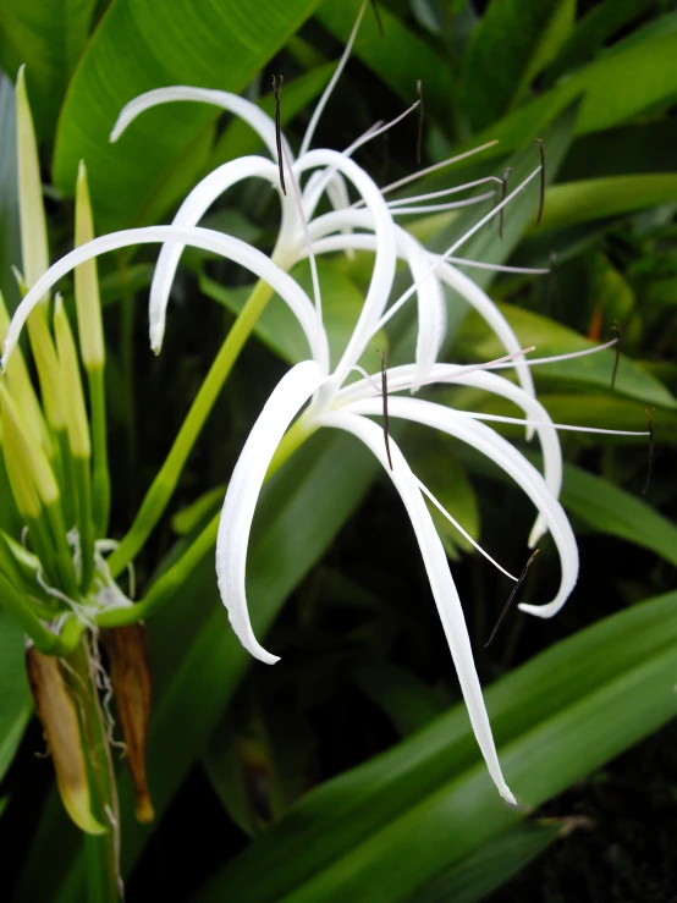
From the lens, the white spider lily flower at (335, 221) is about 31.3 cm away.
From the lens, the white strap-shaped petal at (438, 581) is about 24.2 cm away.
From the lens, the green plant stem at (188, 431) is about 30.8 cm away.
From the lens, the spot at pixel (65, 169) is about 35.6 cm away.
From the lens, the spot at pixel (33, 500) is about 29.6 cm away.
